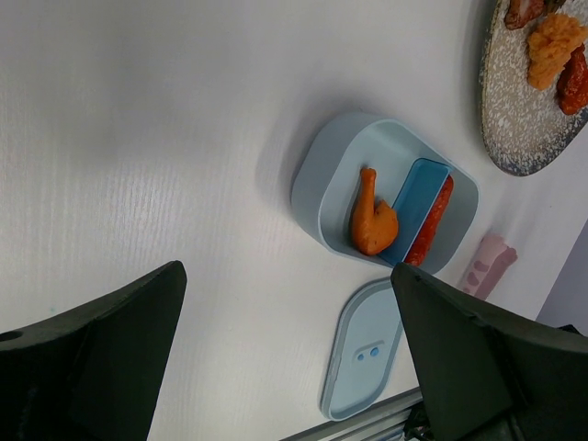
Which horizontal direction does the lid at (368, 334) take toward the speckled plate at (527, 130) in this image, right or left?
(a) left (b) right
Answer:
(b)
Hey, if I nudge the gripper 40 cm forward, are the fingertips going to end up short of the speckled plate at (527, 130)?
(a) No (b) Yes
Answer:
(a)
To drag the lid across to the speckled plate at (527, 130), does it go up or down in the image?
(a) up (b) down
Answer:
(a)
